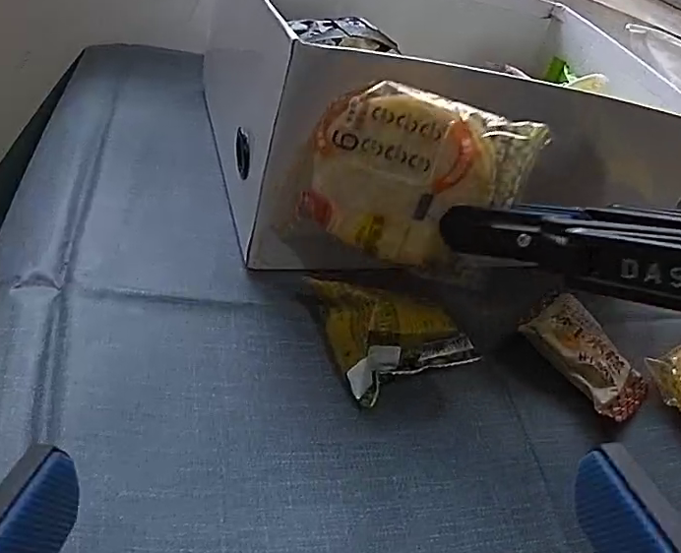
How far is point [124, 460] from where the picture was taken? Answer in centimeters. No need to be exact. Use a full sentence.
Along the camera's viewing axis, point [124, 460] is 21 centimeters out.
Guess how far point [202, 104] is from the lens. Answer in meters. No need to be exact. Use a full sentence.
Point [202, 104] appears at a camera distance of 0.42 meters.
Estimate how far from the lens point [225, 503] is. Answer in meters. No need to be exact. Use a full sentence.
The depth of point [225, 503] is 0.20 meters.
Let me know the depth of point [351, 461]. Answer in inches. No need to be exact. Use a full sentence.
Looking through the camera, point [351, 461] is about 9 inches away.
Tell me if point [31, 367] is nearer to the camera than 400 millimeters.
yes
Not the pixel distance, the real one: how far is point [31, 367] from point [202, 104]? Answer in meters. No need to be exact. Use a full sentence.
The 3D distance between point [31, 367] and point [202, 104] comes to 0.25 meters.
